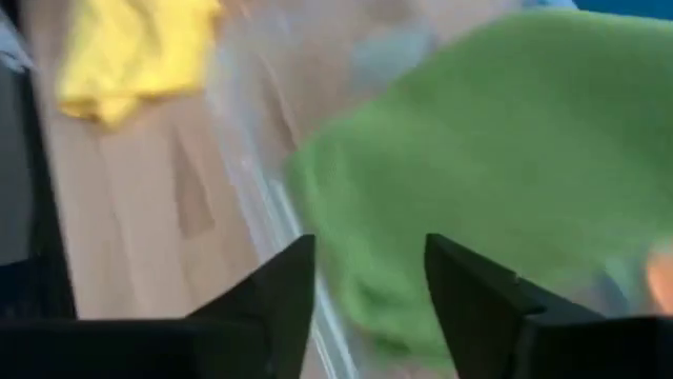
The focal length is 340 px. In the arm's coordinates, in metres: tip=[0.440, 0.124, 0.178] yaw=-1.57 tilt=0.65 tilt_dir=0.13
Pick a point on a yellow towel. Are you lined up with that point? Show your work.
Yellow towel: pixel (141, 41)
Where the gripper would land if it went straight down: (376, 269)
Gap right in the image: about -0.235 m
Gap up in the image: about 0.230 m
Image right, in the arm's axes = (cos(yaw), sin(yaw)) = (cos(-1.57), sin(-1.57)) = (0.001, -1.000)
Image up, in the arm's axes = (-sin(yaw), cos(yaw)) = (1.000, 0.001)
Move = gap right * image right + gap up * image up = -0.235 * (0.001, -1.000) + 0.230 * (1.000, 0.001) = (0.230, 0.235) m
Target = tip + move = (0.440, 0.124) + (0.230, 0.235) = (0.670, 0.359) m
Length of the move = sqrt(0.230^2 + 0.235^2) = 0.329 m
Lined up (within 0.02 m)? 0.329 >= 0.02, so no
